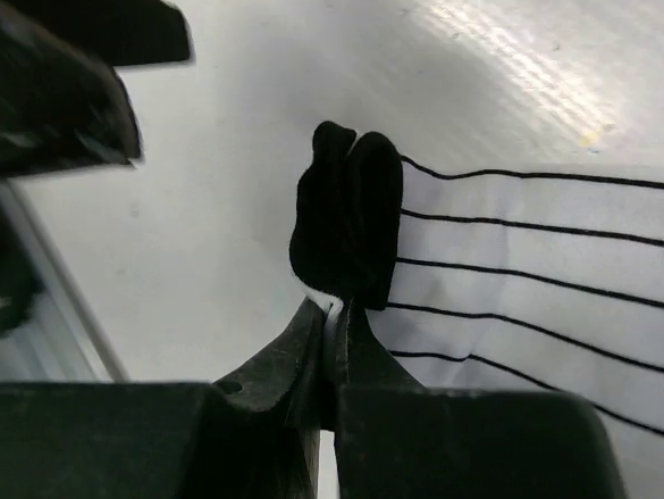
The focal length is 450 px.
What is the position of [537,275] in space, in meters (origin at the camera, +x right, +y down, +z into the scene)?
(0.069, 0.009, 0.147)

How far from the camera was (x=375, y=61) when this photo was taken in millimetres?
177

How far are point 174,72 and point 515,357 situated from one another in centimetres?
22.0

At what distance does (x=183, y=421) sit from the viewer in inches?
1.29

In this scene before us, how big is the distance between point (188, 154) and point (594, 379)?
211 mm

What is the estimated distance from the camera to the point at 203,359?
241mm

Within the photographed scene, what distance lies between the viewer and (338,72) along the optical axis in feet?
0.611

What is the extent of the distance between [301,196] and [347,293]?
0.032 metres

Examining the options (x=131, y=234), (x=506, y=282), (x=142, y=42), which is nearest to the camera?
(x=142, y=42)

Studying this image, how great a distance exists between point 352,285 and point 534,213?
6.7 cm

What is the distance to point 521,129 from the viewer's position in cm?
14.8

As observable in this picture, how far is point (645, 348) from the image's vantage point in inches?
5.16

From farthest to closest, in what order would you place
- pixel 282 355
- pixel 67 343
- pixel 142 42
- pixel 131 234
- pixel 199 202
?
pixel 67 343
pixel 131 234
pixel 199 202
pixel 142 42
pixel 282 355

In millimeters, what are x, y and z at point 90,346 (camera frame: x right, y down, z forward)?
(-159, 64, 299)

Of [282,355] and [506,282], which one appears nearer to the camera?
[282,355]

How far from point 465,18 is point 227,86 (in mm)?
119

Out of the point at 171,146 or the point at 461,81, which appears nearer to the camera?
the point at 461,81

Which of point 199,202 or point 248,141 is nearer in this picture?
point 248,141

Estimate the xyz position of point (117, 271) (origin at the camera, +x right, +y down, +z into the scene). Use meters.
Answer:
(-0.133, 0.013, 0.281)

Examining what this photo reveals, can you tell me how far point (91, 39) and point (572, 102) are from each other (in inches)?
5.64

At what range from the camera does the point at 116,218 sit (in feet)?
0.915

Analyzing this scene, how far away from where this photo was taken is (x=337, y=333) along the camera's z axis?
4.18 inches

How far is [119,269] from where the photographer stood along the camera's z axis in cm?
28.0
